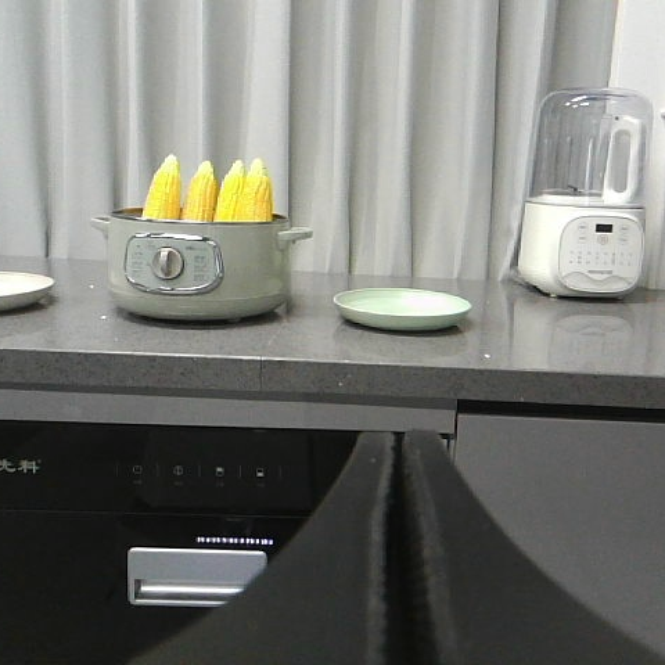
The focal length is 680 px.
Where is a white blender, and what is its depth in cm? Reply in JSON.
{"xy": [582, 243], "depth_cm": 117.3}
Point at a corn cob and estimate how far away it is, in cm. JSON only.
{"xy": [162, 200], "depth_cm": 97.8}
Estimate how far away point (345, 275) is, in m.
1.366
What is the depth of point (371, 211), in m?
1.383
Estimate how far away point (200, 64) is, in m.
1.282
